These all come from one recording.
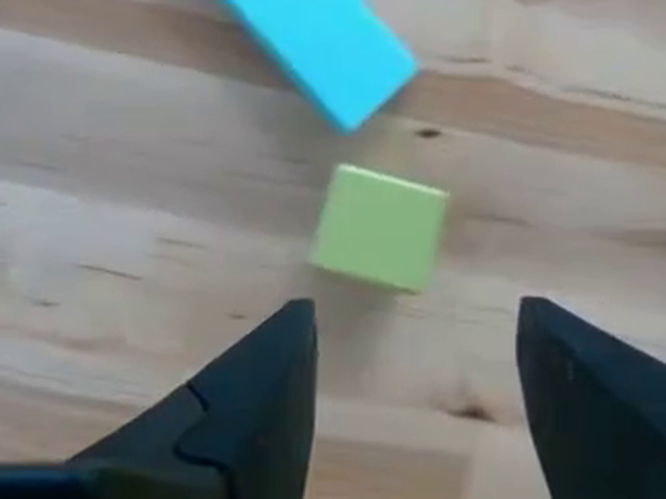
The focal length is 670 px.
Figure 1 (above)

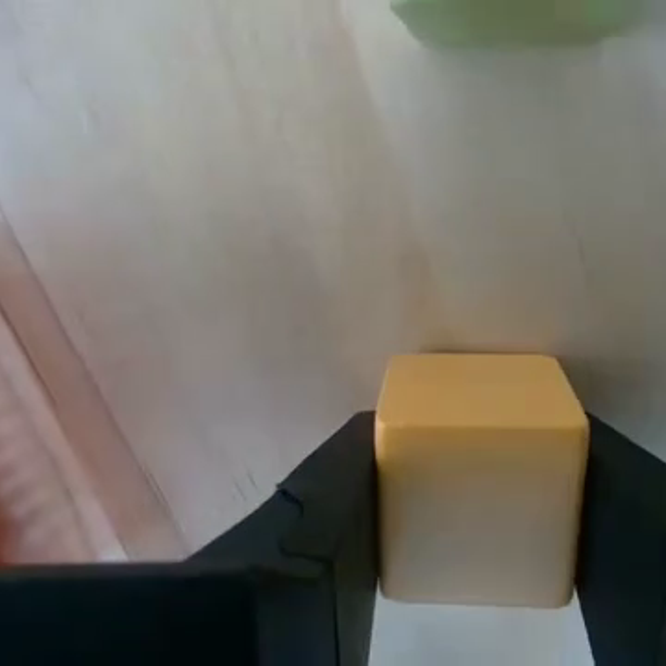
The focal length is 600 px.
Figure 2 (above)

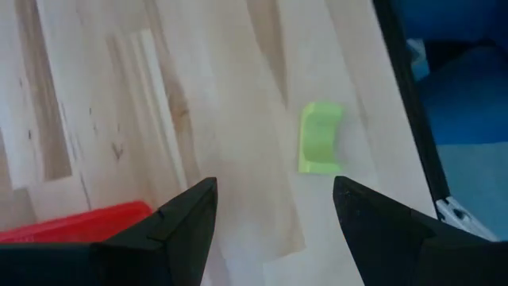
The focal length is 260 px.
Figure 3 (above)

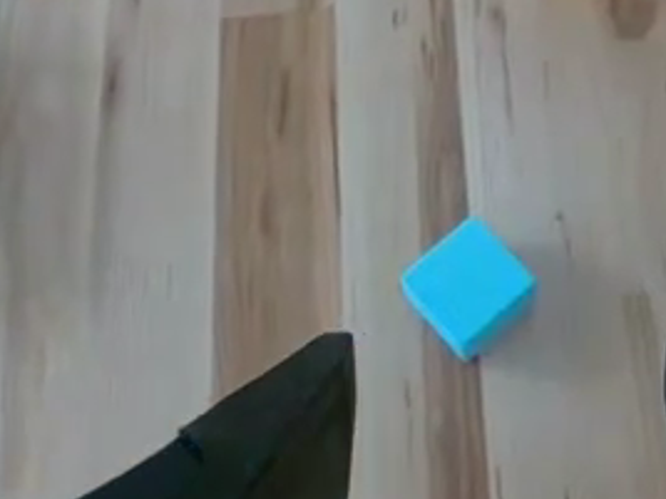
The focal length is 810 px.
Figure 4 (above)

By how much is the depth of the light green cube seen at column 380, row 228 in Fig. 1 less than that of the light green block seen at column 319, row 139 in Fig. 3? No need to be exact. 6 centimeters
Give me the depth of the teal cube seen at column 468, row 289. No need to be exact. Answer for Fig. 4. ~24 centimeters
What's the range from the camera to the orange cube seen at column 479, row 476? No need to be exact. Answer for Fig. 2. ~9 centimeters
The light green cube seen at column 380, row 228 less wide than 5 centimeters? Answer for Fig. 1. yep
